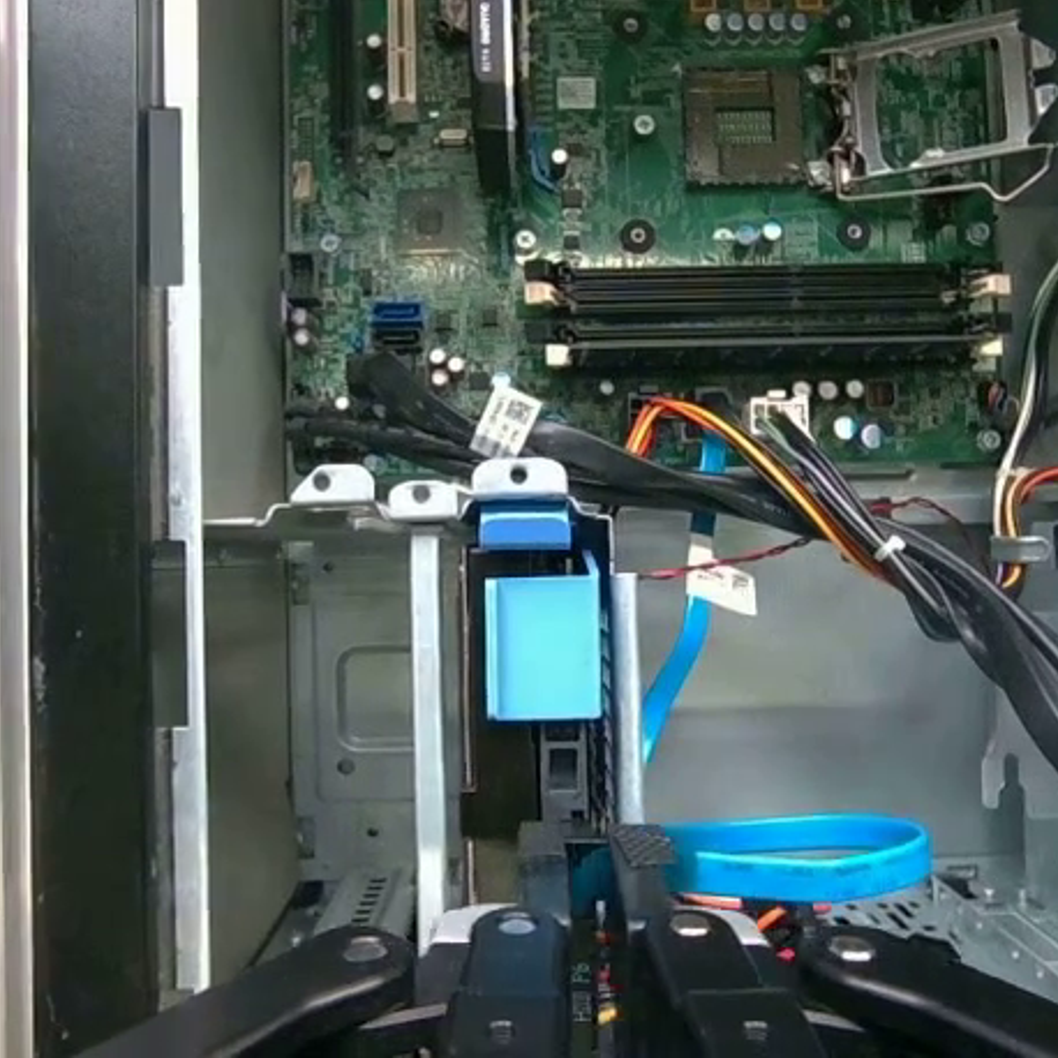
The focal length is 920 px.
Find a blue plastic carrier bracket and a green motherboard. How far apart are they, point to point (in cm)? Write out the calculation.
Blue plastic carrier bracket: at (541, 638), depth ≈ 16.7 cm
Green motherboard: at (721, 181), depth ≈ 31.3 cm
Gap across the image ≈ 15.1 cm
Depth gap = 31.3 − 16.7 = 14.6 cm
Straight-line distance = √(gap across the image² + depth gap²) = √(15.1² + 14.6²) = 21.0 cm
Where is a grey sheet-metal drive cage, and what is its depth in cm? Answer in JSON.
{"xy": [354, 714], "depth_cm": 31.9}
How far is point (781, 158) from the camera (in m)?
0.314
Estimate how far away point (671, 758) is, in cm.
32.4
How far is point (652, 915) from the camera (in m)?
0.119
